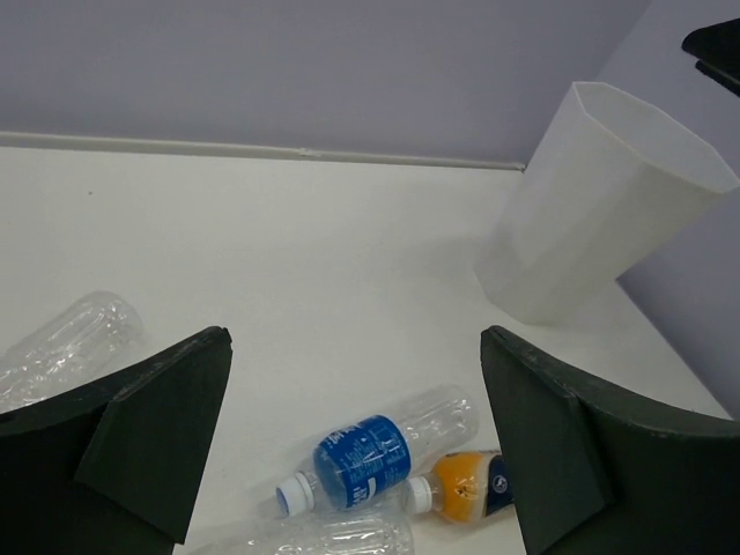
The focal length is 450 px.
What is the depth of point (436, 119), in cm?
84.1
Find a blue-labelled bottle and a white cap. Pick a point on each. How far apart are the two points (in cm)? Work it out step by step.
Blue-labelled bottle: at (365, 457), depth ≈ 38.7 cm
White cap: at (294, 494), depth ≈ 36.7 cm
Offset in the image plane ≈ 6.3 cm
Depth offset = 38.7 - 36.7 = 2.0 cm
Total distance = √(offset in the image plane² + depth offset²) = √(6.3² + 2.0²) = 6.6 cm
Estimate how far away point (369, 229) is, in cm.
68.0
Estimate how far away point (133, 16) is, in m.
0.53
